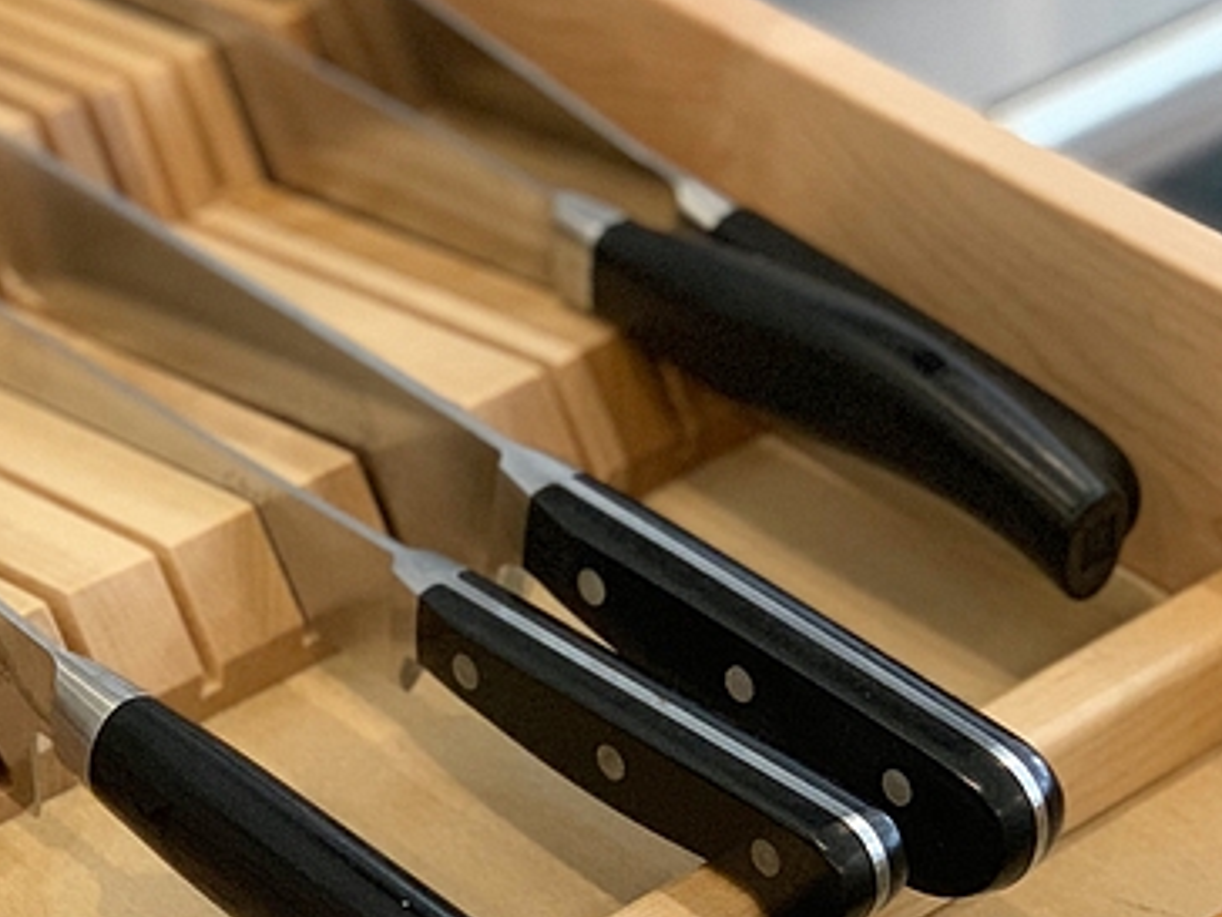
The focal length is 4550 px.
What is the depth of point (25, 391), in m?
0.967
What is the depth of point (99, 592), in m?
0.890
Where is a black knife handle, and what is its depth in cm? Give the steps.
Position in the image: (874, 381)
Edges: (605, 233), (1129, 522)
Apparent span = sqrt((1129 - 605)^2 + (522 - 233)^2) = 598 px
Physical span: about 12.1 cm
Depth = focal length * physical span / apparent span = 4550 * 12.1 / 598 = 92.1 cm
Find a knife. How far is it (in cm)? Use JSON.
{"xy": [522, 515], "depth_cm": 89.4}
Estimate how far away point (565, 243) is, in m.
0.985
